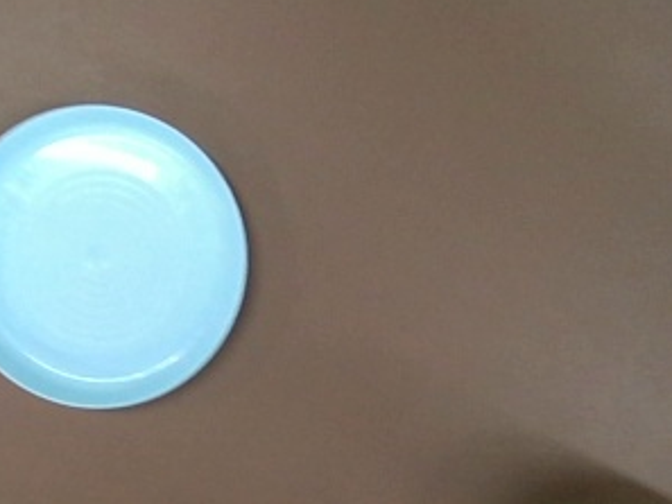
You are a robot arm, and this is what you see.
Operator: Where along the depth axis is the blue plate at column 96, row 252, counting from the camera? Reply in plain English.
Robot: The blue plate at column 96, row 252 is at a depth of 54.0 centimeters.
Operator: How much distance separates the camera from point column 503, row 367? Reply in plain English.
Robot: The z-distance from the camera to point column 503, row 367 is 57.3 centimeters.
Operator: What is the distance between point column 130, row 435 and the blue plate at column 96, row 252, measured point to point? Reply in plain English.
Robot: The Euclidean distance from point column 130, row 435 to the blue plate at column 96, row 252 measures 12.0 centimeters.
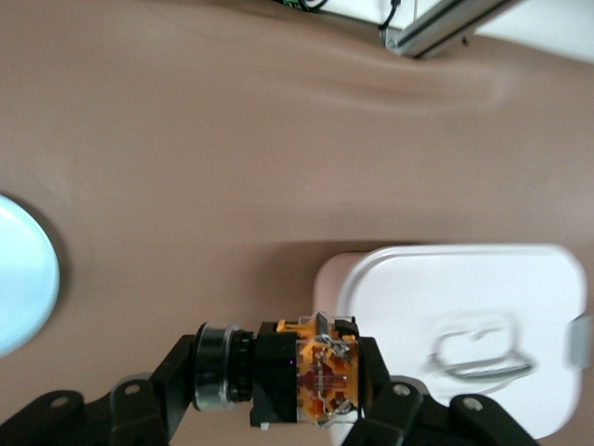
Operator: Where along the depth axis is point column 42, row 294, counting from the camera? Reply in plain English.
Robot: Point column 42, row 294 is at a depth of 39.4 centimeters.
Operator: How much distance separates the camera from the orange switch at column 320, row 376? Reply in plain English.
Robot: The z-distance from the camera to the orange switch at column 320, row 376 is 13.3 centimeters.
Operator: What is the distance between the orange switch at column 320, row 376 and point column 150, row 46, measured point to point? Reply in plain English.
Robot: The Euclidean distance from the orange switch at column 320, row 376 to point column 150, row 46 measures 43.3 centimeters.
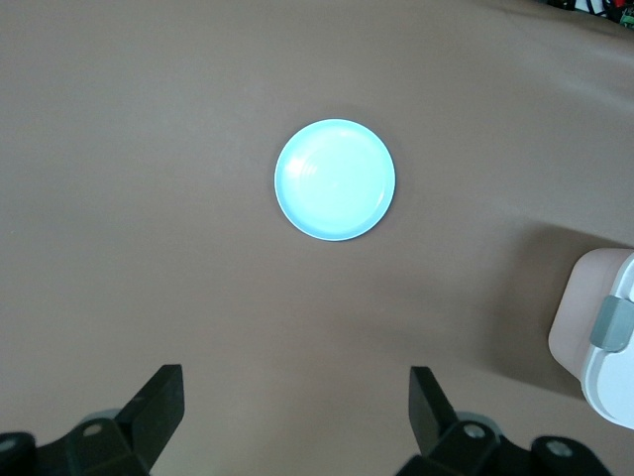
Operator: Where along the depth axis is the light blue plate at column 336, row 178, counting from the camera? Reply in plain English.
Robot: The light blue plate at column 336, row 178 is at a depth of 60.5 centimeters.
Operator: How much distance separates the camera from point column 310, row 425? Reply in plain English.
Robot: The z-distance from the camera to point column 310, row 425 is 64.9 centimeters.
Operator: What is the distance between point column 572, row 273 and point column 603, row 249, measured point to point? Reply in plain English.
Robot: The Euclidean distance from point column 572, row 273 to point column 603, row 249 measures 5.5 centimeters.
